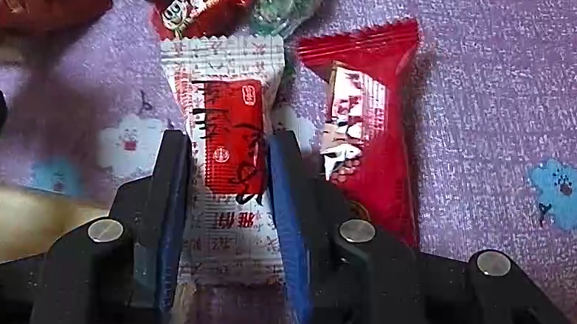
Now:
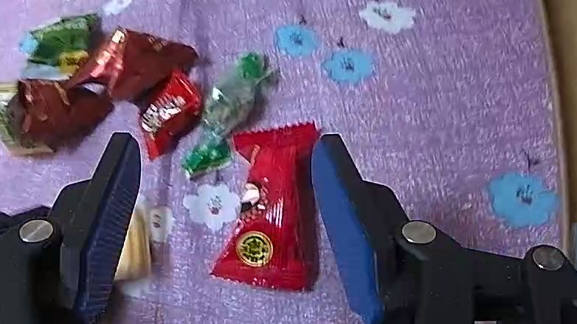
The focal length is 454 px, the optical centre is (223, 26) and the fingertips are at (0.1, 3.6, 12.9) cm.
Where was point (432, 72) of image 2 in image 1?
out of view
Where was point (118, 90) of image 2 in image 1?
out of view
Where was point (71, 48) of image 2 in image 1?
out of view
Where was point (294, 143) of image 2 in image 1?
[388, 50]
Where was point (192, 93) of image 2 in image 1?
out of view
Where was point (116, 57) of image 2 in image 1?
out of view
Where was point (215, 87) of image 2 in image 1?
out of view
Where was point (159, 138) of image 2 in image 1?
[189, 38]
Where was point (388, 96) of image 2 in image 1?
[495, 2]
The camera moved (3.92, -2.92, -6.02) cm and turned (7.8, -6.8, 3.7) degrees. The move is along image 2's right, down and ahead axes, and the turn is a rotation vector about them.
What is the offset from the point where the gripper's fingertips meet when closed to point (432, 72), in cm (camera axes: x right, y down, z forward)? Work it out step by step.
Match in image 1: out of view, so can't triangulate
Estimated depth ≈ 18.8 cm
Right of the camera ≈ 9.4 cm
Down from the camera ≈ 2.1 cm
Offset = (right, down, depth) - fingertips = (9.4, 2.1, 18.8) - (0.1, 3.6, 12.9) = (9.3, -1.5, 5.9) cm
Between the fingers? no
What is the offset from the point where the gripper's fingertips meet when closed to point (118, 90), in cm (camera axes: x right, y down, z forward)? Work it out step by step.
Match in image 1: out of view, so can't triangulate
Estimated depth ≈ 22.5 cm
Right of the camera ≈ -5.3 cm
Down from the camera ≈ 3.3 cm
Offset = (right, down, depth) - fingertips = (-5.3, 3.3, 22.5) - (0.1, 3.6, 12.9) = (-5.4, -0.3, 9.6) cm
Between the fingers? no
